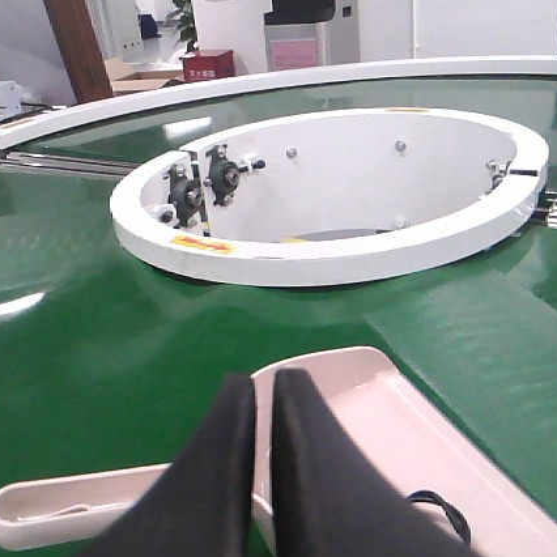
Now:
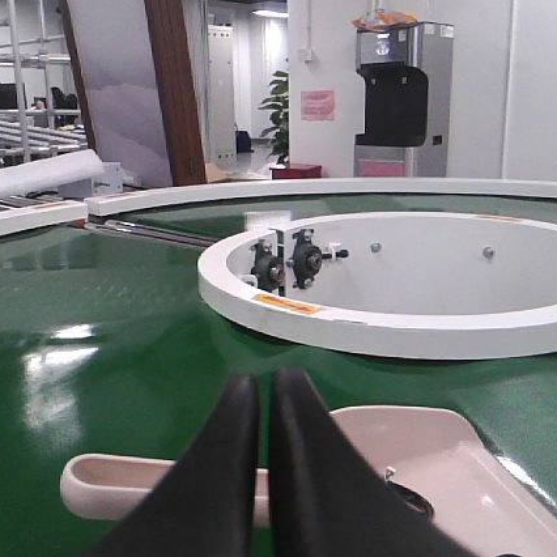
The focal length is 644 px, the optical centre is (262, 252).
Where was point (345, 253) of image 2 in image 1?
[262, 163]
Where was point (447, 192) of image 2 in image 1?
[359, 79]
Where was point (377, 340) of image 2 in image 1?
[296, 271]
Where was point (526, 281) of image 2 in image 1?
[437, 171]
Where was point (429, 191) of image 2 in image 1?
[341, 79]
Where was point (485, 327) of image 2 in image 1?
[397, 245]
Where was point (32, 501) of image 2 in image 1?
out of view
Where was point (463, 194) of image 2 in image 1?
[374, 78]
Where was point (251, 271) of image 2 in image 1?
[168, 199]
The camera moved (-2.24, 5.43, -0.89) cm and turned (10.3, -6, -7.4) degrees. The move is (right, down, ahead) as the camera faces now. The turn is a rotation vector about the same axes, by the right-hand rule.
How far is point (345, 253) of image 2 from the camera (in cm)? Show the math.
Same point in image 1: (262, 163)
Lens distortion: small
Corrected for the turn = (262, 163) rotated by (-10.3, 6, 7.4) degrees = (333, 284)
Disparity in y = 284 - 253 = 31 px
Pixels from centre = 284 - 252 = 32 px
Depth = (focal length * move down - pixels from centre * move ahead) / disparity = (644 * 5.43 - 32 * (-0.89)) / 31 = (3496.92 - (-28.48)) / 31 = 3525.4 / 31 = 113.7 cm
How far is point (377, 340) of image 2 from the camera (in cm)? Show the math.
Same point in image 1: (296, 271)
Lens distortion: small
Corrected for the turn = (296, 271) rotated by (-10.3, 6, 7.4) degrees = (355, 398)
Disparity in y = 398 - 340 = 58 px
Pixels from centre = 398 - 252 = 146 px
Depth = (focal length * move down - pixels from centre * move ahead) / disparity = (644 * 5.43 - 146 * (-0.89)) / 58 = (3496.92 - (-129.94)) / 58 = 3626.86 / 58 = 62.5 cm
